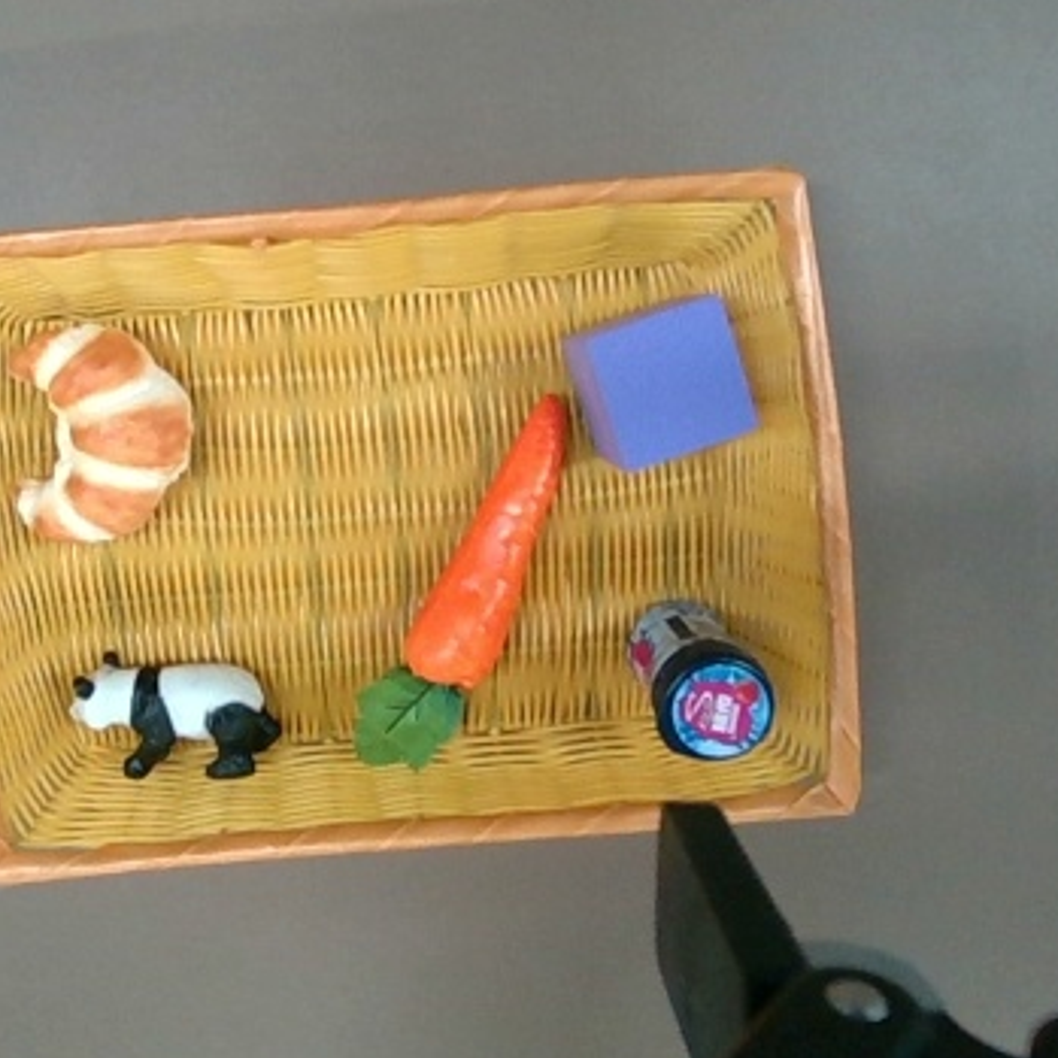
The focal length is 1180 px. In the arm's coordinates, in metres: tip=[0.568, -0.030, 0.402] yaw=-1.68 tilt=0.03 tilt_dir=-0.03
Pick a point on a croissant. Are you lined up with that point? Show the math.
Croissant: at (122, 431)
Going straight down, the gripper lands at: (368, 510)
Error right in the image ≈ -0.105 m
Error up in the image ≈ 0.044 m
Image right, in the arm's axes = (cos(yaw), sin(yaw)) = (cos(-1.68), sin(-1.68)) = (-0.109, -0.994)
Image up, in the arm's axes = (-sin(yaw), cos(yaw)) = (0.994, -0.109)
Move = error right * image right + error up * image up = -0.105 * (-0.109, -0.994) + 0.044 * (0.994, -0.109) = (0.055, 0.100) m
New position = tip + move = (0.568, -0.030) + (0.055, 0.100) = (0.623, 0.070) m
Length of the move = sqrt(0.055^2 + 0.100^2) = 0.114 m
Lined up (within 0.02 m)? 0.114 >= 0.02, so no
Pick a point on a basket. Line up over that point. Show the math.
Basket: at (365, 353)
Going straight down, the gripper lands at: (368, 510)
Error right in the image ≈ 0.000 m
Error up in the image ≈ 0.075 m
Image right, in the arm's axes = (cos(yaw), sin(yaw)) = (cos(-1.68), sin(-1.68)) = (-0.109, -0.994)
Image up, in the arm's axes = (-sin(yaw), cos(yaw)) = (0.994, -0.109)
Move = error right * image right + error up * image up = 0.000 * (-0.109, -0.994) + 0.075 * (0.994, -0.109) = (0.075, -0.008) m
New position = tip + move = (0.568, -0.030) + (0.075, -0.008) = (0.643, -0.038) m
Length of the move = sqrt(0.075^2 + (-0.008)^2) = 0.075 m
Already lined up (within 0.02 m)? 0.075 >= 0.02, so no
